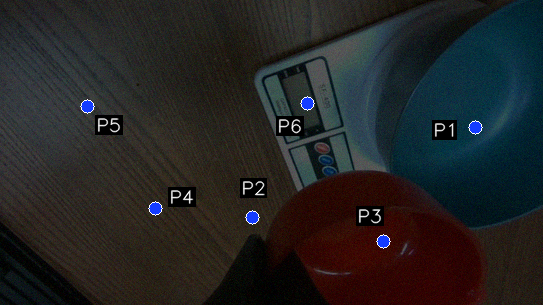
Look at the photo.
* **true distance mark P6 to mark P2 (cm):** 15.2
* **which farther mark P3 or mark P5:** mark P5
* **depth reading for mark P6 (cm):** 24.3
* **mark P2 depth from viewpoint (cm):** 32.1
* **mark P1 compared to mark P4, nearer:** mark P1
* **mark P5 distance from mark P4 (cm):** 12.3
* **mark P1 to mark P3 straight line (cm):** 20.5
